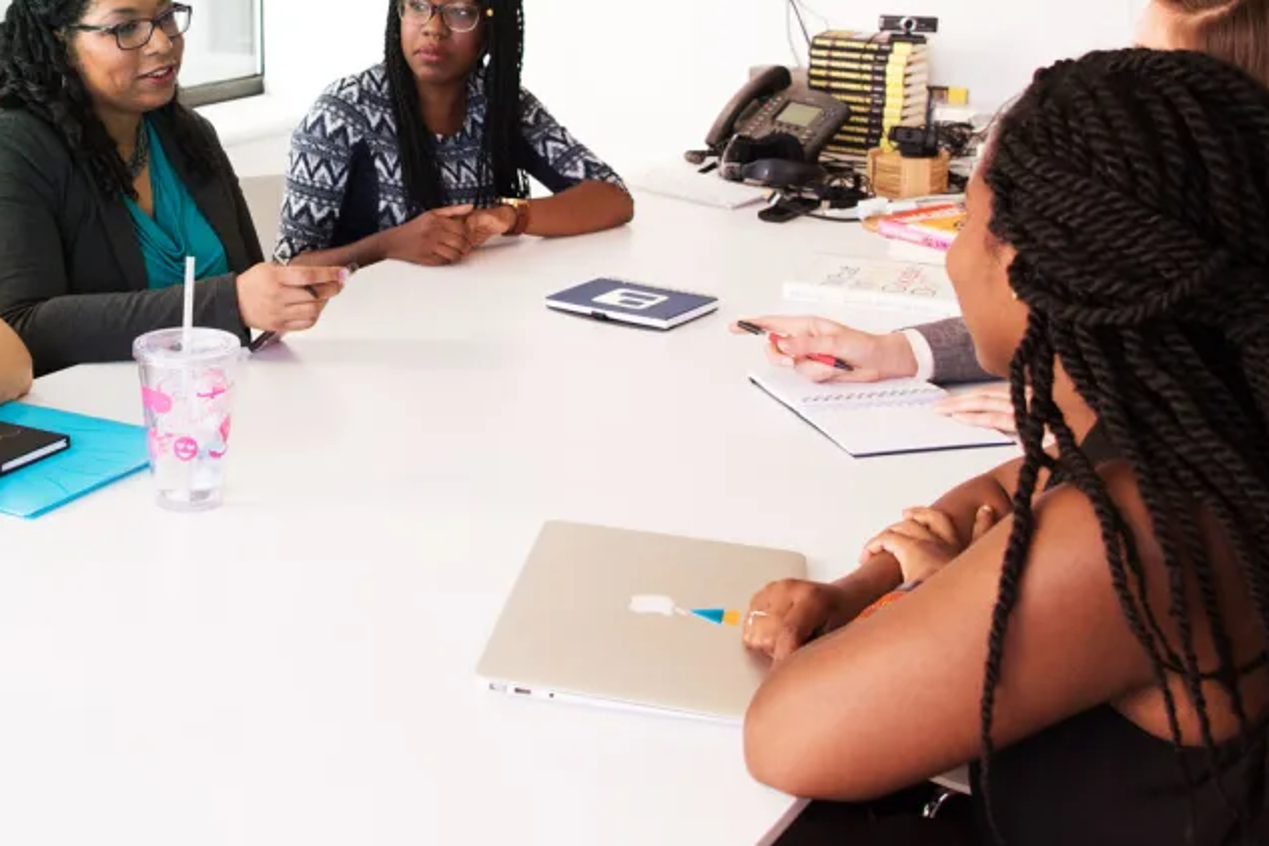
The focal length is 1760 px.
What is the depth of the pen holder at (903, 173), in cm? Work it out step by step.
Edges: (866, 172), (949, 172)
Actual size: about 14.8 cm
Apparent size = 949 - 866 = 83 px
Depth = focal length * actual size / apparent size = 1760 * 14.8 / 83 = 313.8 cm
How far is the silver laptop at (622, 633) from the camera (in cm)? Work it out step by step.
Edges: (491, 631), (764, 668)
Actual size: about 20.7 cm
Apparent size = sqrt((764 - 491)^2 + (668 - 631)^2) = 275 px
Depth = focal length * actual size / apparent size = 1760 * 20.7 / 275 = 132.5 cm
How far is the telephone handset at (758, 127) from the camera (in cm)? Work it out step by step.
Edges: (788, 69), (725, 179)
Actual size: about 24.6 cm
Apparent size = sqrt((788 - 725)^2 + (179 - 69)^2) = 127 px
Depth = focal length * actual size / apparent size = 1760 * 24.6 / 127 = 340.9 cm
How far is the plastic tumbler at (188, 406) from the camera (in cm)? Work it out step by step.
Edges: (188, 328), (194, 508)
Actual size: about 15.9 cm
Apparent size = sqrt((194 - 188)^2 + (508 - 328)^2) = 180 px
Depth = focal length * actual size / apparent size = 1760 * 15.9 / 180 = 155.5 cm
